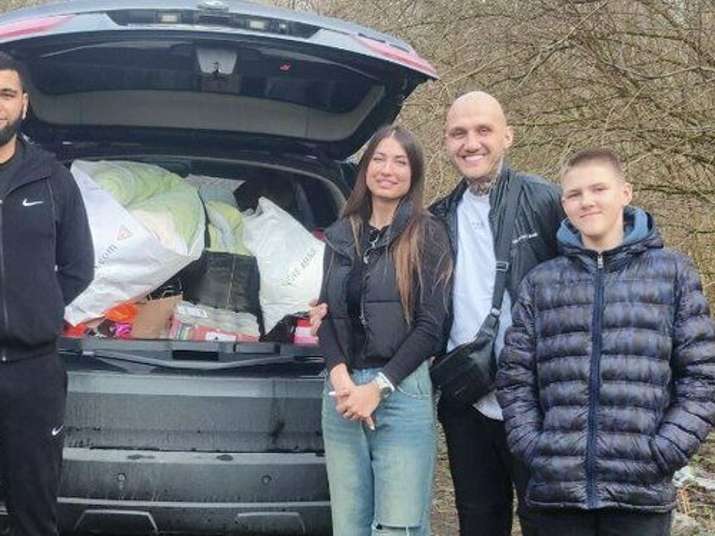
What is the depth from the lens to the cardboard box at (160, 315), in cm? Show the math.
Opposite edges: (131, 337), (180, 296)
Real size across the view ≈ 24.5 cm
Size in the image = √((180 − 131)² + (337 − 296)²) = 64 px
Focal length ≈ 1210 px
Distance from the camera = focal length × real size ÷ size in the image = 1210 × 24.5 ÷ 64 = 463.2 cm
